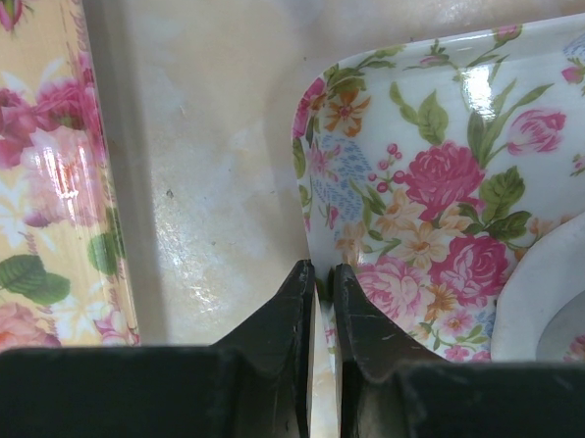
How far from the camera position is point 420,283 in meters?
0.157

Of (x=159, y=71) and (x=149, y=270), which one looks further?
(x=149, y=270)

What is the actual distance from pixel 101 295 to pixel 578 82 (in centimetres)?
17.5

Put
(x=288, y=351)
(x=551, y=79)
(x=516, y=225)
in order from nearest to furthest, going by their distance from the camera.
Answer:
1. (x=288, y=351)
2. (x=551, y=79)
3. (x=516, y=225)

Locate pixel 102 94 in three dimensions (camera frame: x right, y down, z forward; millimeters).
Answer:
(-56, -37, 129)

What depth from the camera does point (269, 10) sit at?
121 mm

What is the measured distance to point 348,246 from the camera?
15.0cm

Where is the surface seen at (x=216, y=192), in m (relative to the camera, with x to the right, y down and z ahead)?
(-0.025, -0.009, 0.143)

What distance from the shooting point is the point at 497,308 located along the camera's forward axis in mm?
160

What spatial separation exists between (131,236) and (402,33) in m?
0.110

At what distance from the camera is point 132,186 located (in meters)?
0.141

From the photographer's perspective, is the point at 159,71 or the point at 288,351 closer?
the point at 288,351

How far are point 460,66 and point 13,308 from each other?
171mm

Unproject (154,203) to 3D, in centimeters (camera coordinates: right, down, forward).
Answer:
(-4.5, -0.5, 14.4)

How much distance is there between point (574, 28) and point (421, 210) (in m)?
0.070

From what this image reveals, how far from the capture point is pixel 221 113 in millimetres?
132

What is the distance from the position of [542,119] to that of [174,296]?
14.2 cm

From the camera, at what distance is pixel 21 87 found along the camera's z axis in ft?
0.409

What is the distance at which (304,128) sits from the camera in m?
0.133

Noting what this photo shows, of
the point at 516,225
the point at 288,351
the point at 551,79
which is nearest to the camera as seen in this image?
the point at 288,351

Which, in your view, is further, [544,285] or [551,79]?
[544,285]

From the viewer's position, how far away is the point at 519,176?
0.140m

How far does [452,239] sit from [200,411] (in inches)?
5.23
